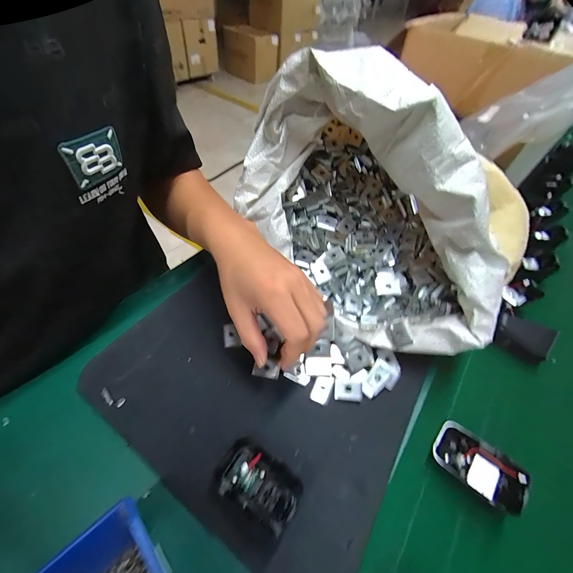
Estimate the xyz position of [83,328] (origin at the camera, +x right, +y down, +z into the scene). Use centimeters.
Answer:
(-23.0, 4.7, 30.4)

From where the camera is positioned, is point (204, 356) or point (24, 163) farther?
point (204, 356)

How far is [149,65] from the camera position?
0.22 meters

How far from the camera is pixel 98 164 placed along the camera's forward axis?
0.20 meters

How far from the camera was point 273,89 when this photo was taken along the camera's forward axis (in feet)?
1.00

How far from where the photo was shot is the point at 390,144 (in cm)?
29.2

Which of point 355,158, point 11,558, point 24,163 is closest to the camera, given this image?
point 24,163

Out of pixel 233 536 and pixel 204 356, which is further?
pixel 204 356

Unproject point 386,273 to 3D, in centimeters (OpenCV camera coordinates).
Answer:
(12.5, -1.6, 33.6)

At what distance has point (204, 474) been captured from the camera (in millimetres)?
231

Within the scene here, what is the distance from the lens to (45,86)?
160 millimetres

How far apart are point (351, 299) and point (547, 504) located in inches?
51.00

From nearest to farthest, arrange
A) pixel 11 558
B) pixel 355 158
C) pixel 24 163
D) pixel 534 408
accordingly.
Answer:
pixel 24 163 → pixel 11 558 → pixel 355 158 → pixel 534 408

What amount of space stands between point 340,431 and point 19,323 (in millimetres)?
295

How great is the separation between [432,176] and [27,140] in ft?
1.04

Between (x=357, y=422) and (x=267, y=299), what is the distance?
159mm

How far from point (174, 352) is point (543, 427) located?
63.29 inches

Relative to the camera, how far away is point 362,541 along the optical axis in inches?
8.39

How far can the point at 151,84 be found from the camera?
0.743 feet

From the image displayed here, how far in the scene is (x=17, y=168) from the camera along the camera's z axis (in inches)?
6.40

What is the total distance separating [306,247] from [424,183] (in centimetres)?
14.8

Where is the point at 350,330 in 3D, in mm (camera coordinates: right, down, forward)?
(74, 51, 310)
